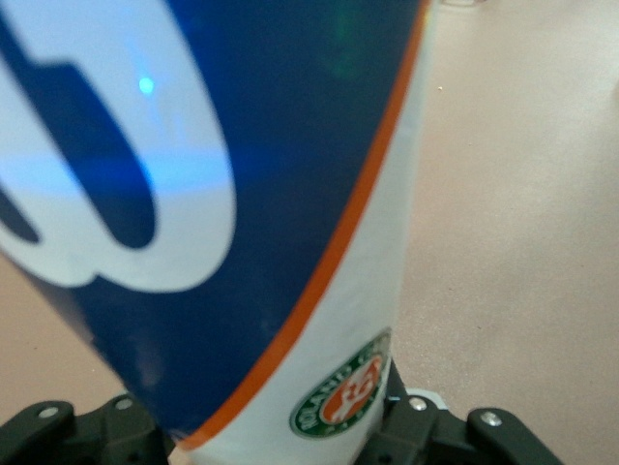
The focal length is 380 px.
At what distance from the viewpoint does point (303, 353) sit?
0.07 meters

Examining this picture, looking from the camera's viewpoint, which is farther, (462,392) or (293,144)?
(462,392)

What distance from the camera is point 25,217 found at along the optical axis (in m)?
0.06

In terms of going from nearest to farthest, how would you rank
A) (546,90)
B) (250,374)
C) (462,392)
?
(250,374), (462,392), (546,90)

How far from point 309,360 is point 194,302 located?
2.6 cm

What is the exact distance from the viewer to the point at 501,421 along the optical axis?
0.285 ft

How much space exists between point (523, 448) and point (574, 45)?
0.69 meters

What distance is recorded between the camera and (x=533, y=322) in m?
0.22

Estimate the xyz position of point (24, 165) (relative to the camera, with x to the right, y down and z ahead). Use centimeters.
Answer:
(-4.6, -1.1, 5.9)

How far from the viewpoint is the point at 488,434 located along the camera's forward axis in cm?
8.3

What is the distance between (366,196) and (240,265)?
26 mm

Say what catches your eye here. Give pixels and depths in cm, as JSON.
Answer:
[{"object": "upright ball can", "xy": [242, 194], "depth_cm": 6.1}]

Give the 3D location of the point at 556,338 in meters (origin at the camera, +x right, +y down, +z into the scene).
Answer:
(0.141, 0.059, 0.214)

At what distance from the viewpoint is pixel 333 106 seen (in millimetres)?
60

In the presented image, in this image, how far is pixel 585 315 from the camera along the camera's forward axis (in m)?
0.23

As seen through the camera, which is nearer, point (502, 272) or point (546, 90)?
point (502, 272)

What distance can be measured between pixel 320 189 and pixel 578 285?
24.9 cm

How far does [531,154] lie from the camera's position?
352 millimetres
